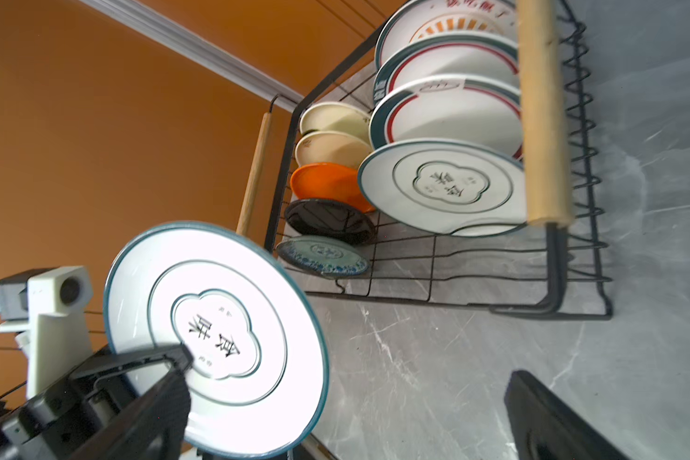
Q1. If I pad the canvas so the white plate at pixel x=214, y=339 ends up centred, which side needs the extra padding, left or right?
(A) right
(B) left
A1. B

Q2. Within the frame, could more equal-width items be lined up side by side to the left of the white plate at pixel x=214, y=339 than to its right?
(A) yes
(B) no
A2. B

